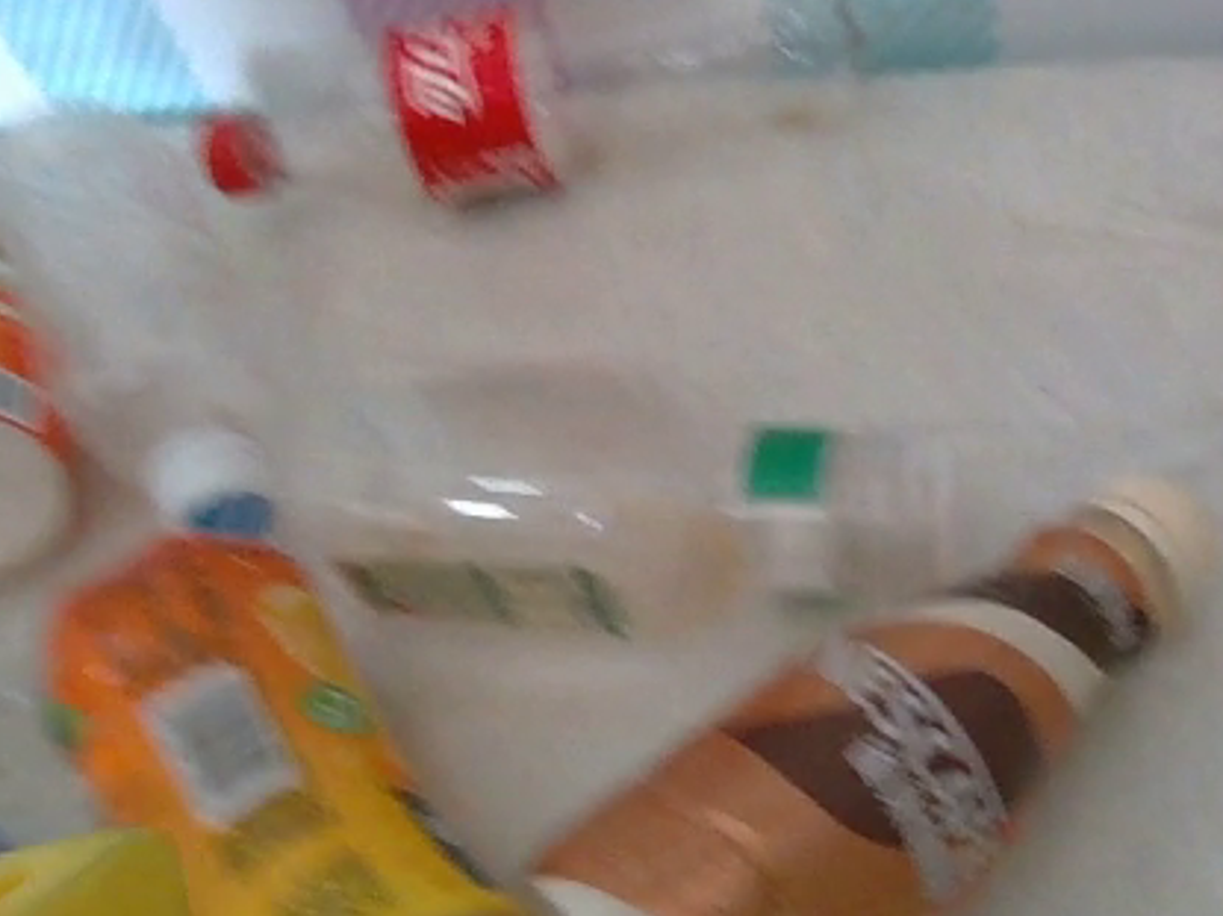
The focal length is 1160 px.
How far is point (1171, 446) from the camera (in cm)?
30.7
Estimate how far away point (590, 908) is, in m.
0.190
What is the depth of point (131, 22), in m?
0.499
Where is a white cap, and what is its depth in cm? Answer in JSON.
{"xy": [201, 466], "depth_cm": 32.7}
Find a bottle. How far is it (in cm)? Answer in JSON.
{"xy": [750, 888], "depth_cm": 18.8}
